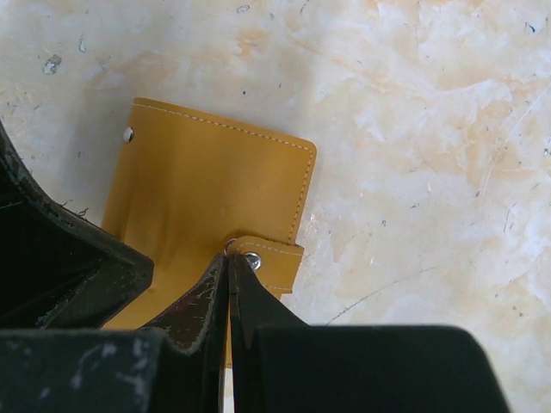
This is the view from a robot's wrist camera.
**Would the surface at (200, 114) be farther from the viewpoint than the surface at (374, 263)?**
No.

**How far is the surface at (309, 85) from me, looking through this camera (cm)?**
17.3

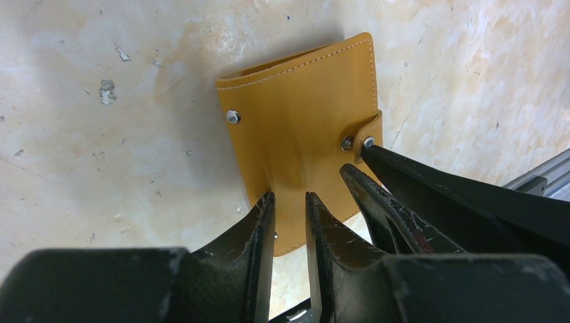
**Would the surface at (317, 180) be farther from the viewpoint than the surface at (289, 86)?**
Yes.

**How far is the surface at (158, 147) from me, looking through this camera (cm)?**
12.3

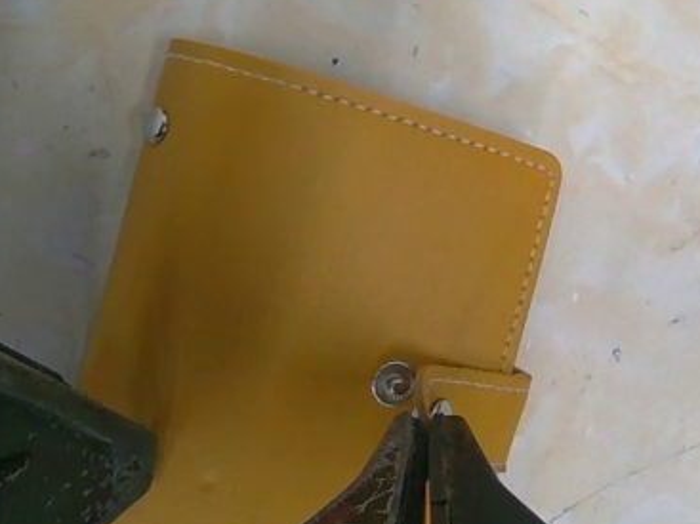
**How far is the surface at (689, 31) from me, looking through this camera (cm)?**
18.2

